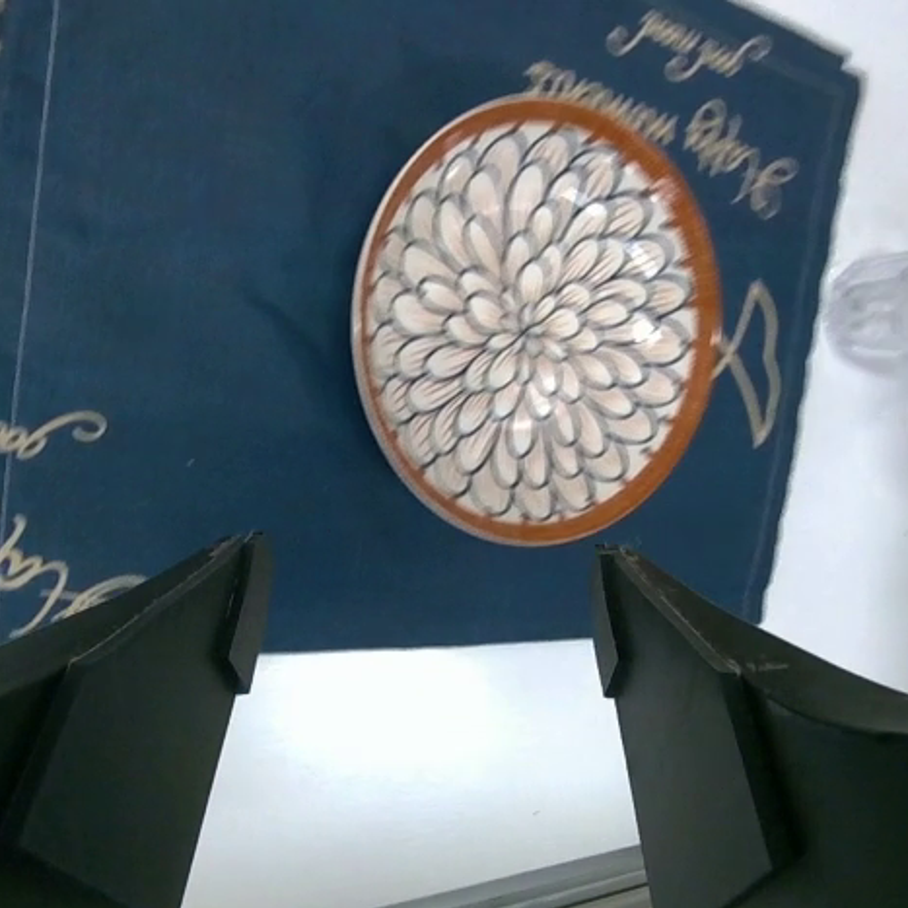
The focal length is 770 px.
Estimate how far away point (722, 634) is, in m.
0.097
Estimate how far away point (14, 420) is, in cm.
28.8
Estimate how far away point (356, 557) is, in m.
0.364
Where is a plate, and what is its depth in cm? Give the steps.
Location: (535, 306)
Edge pixels: (506, 543), (563, 102)
Apparent span = sqrt((563 - 506)^2 + (543 - 102)^2) = 445 px
True span ≈ 20.4 cm
Depth = focal length * true span / apparent span = 770 * 20.4 / 445 = 35.3 cm
